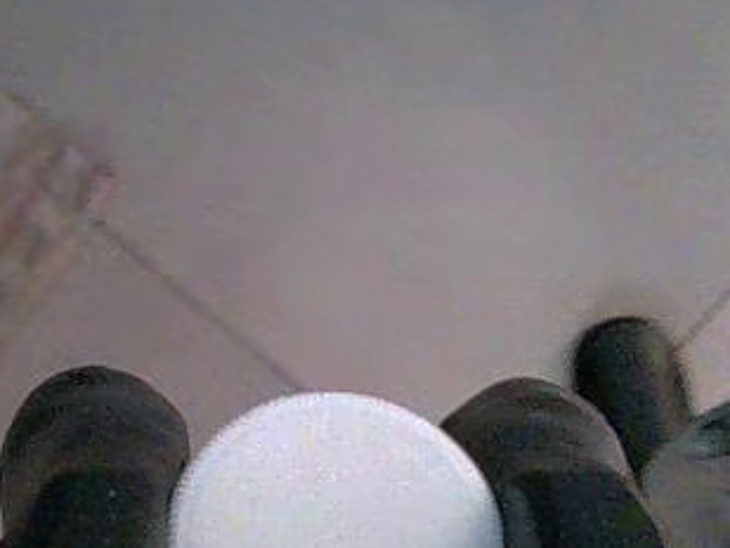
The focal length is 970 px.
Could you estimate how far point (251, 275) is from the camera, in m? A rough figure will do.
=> 0.66 meters
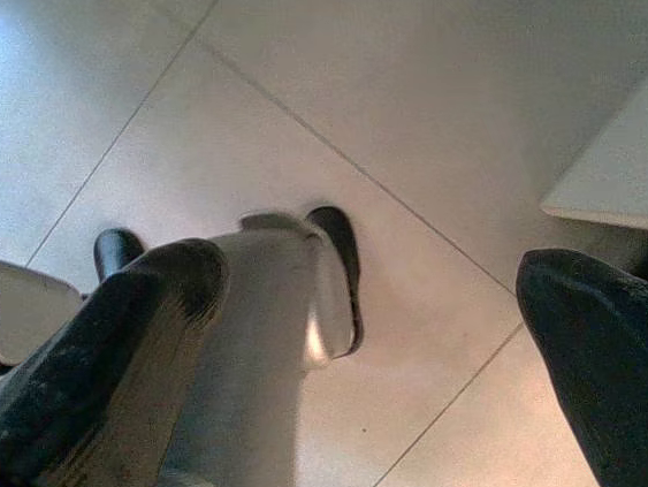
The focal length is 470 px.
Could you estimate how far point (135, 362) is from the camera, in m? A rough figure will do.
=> 0.06 meters
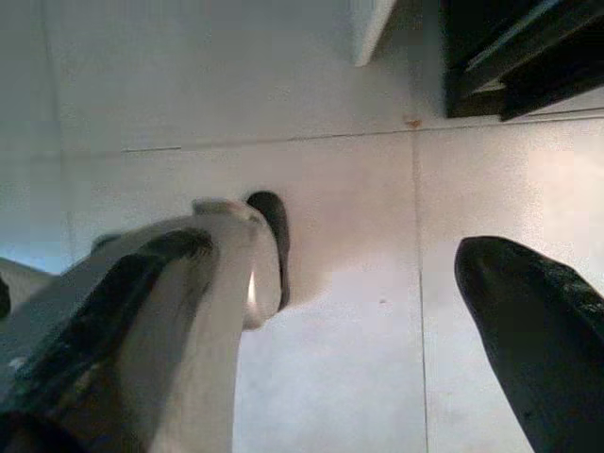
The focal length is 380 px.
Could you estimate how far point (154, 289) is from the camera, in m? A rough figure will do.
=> 0.07 meters
